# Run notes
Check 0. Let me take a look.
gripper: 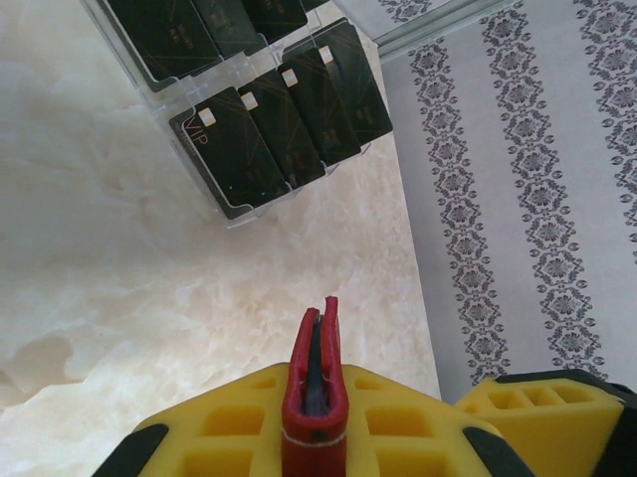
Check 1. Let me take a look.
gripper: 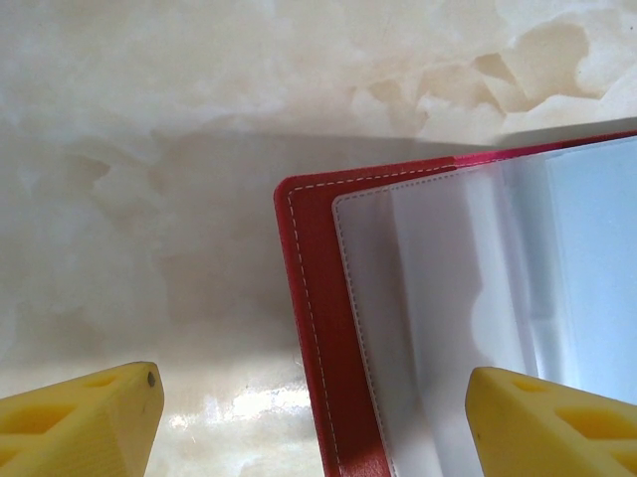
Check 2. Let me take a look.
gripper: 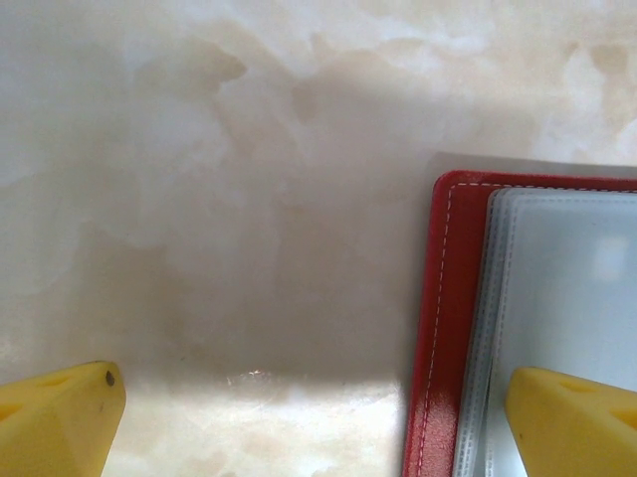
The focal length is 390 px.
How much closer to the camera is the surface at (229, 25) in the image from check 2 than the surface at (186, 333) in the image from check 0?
17.2 centimetres
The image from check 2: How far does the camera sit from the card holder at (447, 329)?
~10.0 centimetres
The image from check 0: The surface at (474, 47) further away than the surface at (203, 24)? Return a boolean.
True
